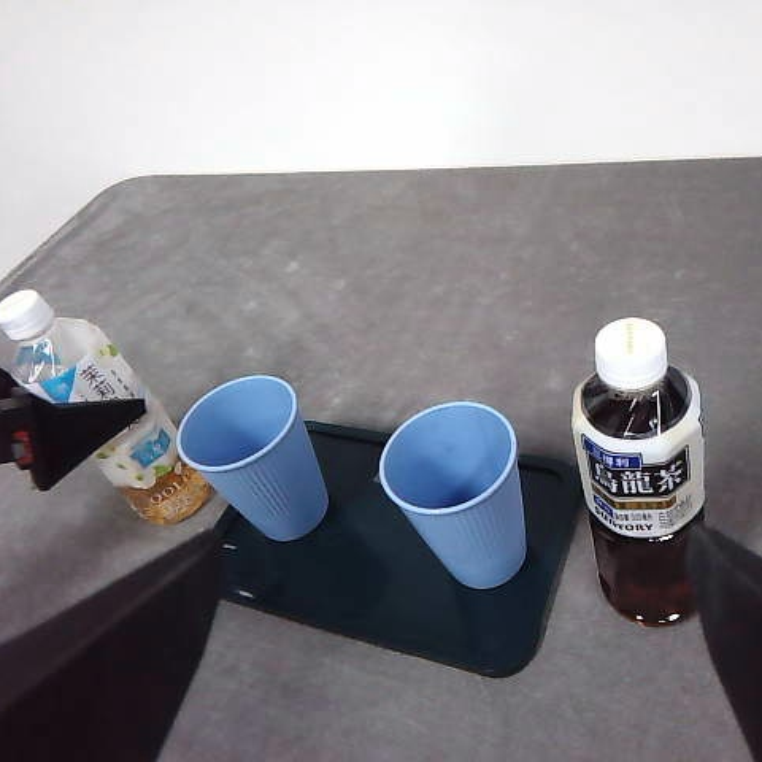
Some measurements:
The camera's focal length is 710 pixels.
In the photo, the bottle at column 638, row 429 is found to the right of the gripper.
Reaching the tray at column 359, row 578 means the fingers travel 0.067 metres to the left, 0.237 metres down and 0.309 metres forward.
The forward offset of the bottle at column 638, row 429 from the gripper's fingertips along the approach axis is 0.186 metres.
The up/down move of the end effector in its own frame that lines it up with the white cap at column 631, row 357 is 0.031 metres down.
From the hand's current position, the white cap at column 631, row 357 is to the right.
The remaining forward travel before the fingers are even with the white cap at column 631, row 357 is 0.186 metres.
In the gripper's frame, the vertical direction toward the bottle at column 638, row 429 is down.
